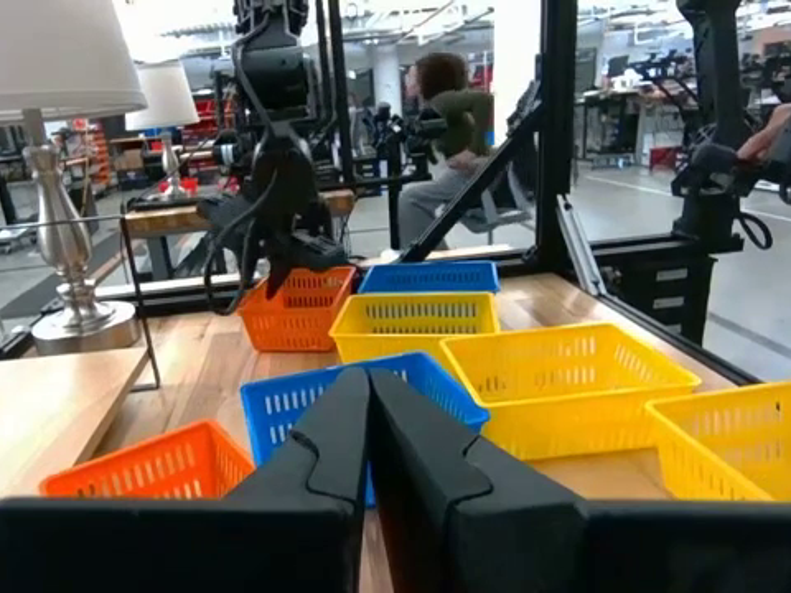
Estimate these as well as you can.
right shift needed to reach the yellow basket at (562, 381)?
yes
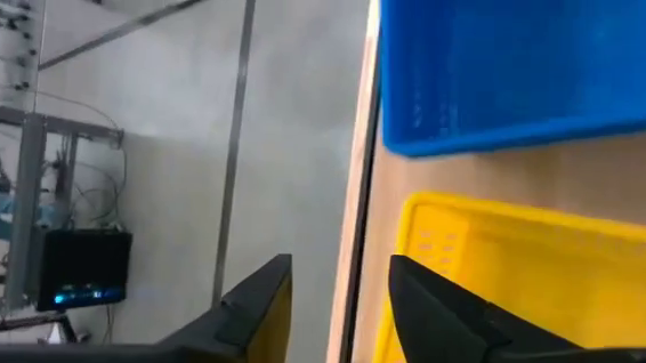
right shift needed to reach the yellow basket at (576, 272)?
yes
